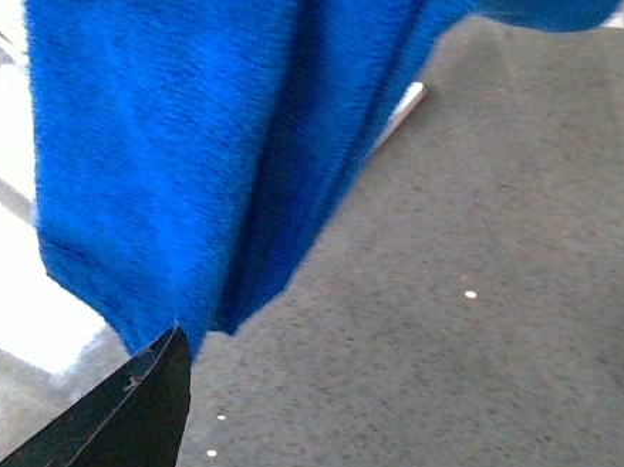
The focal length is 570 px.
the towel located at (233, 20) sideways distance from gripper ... left 1.6 in
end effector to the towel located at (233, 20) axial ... 2.7 in
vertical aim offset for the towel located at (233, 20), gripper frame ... up 1.6 in
